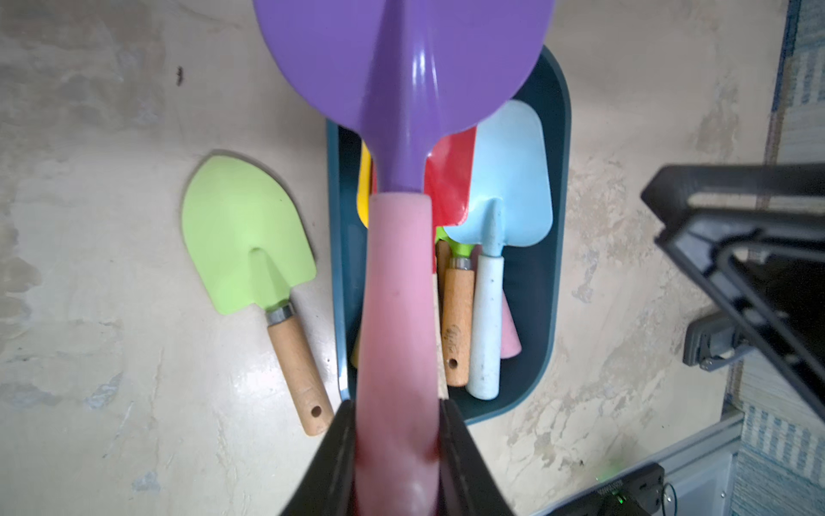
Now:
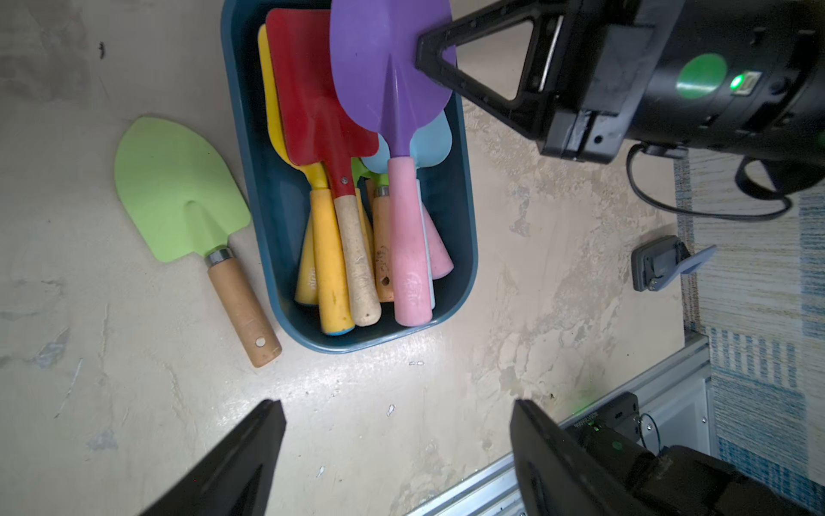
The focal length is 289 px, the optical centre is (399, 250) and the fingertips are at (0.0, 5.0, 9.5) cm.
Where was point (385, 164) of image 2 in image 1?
[472, 237]
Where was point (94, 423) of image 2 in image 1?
[139, 465]
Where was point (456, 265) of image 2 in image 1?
[524, 346]
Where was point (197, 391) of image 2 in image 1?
[241, 439]
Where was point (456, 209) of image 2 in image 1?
[533, 284]
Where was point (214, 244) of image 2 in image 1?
[277, 298]
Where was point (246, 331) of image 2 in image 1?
[302, 399]
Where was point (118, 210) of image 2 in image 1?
[181, 253]
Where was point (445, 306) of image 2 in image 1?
[509, 393]
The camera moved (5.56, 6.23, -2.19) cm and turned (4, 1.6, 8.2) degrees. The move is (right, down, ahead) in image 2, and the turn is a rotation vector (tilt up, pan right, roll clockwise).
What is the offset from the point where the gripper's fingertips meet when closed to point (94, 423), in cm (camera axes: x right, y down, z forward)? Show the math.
In image 1: (139, 465)
Lens distortion: small
Without the rotation = (139, 465) rotated by (-4, -1.6, -8.2) degrees = (145, 544)
Parallax in y = 544 - 423 = 121 px
Pixels from centre = 544 - 250 = 294 px
Depth = (focal length * move down - pixels from centre * move ahead) / parallax = (289 * 6.23 - 294 * (-2.19)) / 121 = (1800.47 - (-643.86)) / 121 = 2444.33 / 121 = 20.2 cm
Right of the camera ≈ -21.4 cm
Down from the camera ≈ 11.4 cm
From the fingertips = (right, down, depth) - fingertips = (-21.4, 11.4, 20.2) - (0.0, 5.0, 9.5) = (-21.4, 6.4, 10.7) cm
Would the fingertips close on that exact spot? no
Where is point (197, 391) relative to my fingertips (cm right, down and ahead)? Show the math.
In image 1: (241, 439)
Lens distortion: small
Without the rotation = (241, 439) rotated by (-4, -1.6, -8.2) degrees = (254, 496)
Parallax in y = 496 - 391 = 105 px
Pixels from centre = 496 - 250 = 246 px
Depth = (focal length * move down - pixels from centre * move ahead) / parallax = (289 * 6.23 - 246 * (-2.19)) / 105 = (1800.47 - (-538.74)) / 105 = 2339.21 / 105 = 22.3 cm
Right of the camera ≈ -15.6 cm
Down from the camera ≈ 10.2 cm
From the fingertips = (right, down, depth) - fingertips = (-15.6, 10.2, 22.3) - (0.0, 5.0, 9.5) = (-15.6, 5.2, 12.8) cm
Would the fingertips close on that exact spot? no
